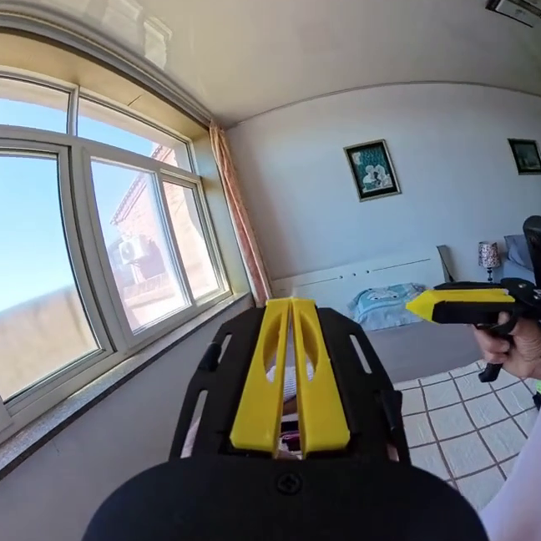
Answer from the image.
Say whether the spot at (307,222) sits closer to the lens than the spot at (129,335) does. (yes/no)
No.
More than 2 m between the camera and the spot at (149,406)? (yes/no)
No.
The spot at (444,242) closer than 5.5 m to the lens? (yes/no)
Yes.
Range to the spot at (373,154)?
Approximately 2.61 m.
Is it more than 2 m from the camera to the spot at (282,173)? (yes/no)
Yes.
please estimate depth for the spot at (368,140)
Approximately 2.61 m.
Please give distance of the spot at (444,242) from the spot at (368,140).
Approximately 1.59 m.
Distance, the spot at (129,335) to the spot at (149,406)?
Approximately 0.52 m.
